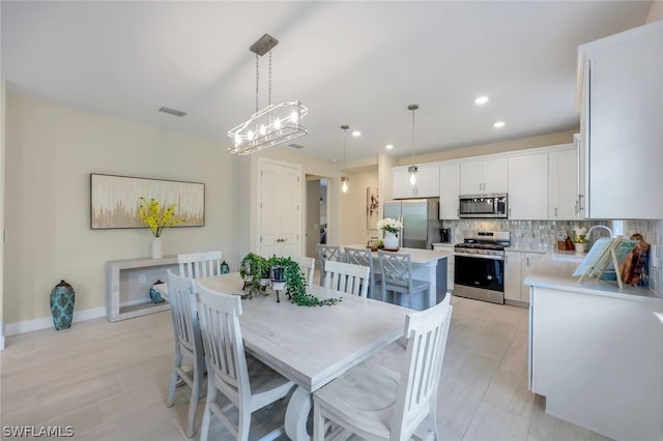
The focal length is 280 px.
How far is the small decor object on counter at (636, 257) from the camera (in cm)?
178.7
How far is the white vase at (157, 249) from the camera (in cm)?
391.8
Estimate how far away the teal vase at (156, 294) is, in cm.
399.6
